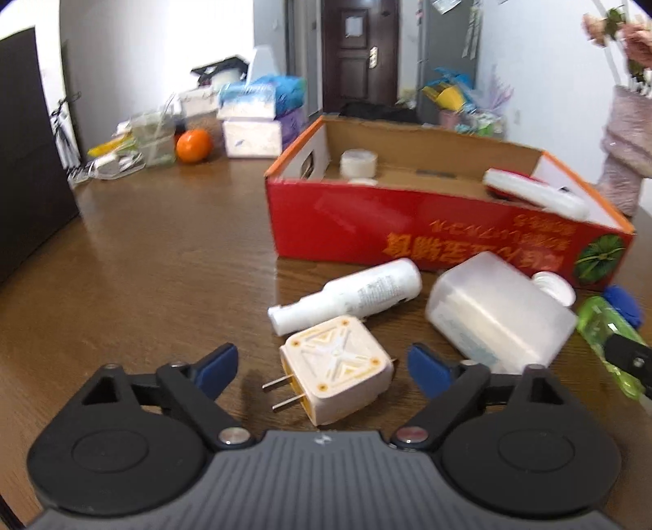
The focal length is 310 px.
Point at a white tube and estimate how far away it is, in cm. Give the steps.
Pixel: (370, 291)
Opposite edges: (271, 322), (420, 276)
Size in the image = sqrt((420 - 271)^2 + (322 - 276)^2) = 156 px
Real size: about 9.8 cm
Depth = focal length * real size / size in the image = 310 * 9.8 / 156 = 19.5 cm
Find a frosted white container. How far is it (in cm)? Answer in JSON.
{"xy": [485, 306], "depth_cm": 15.1}
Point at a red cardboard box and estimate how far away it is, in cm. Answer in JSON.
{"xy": [428, 210], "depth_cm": 19.5}
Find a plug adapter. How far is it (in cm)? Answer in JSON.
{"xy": [338, 369], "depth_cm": 12.3}
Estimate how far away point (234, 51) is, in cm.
210.1
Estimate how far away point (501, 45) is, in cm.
145.9
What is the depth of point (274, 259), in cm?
24.9
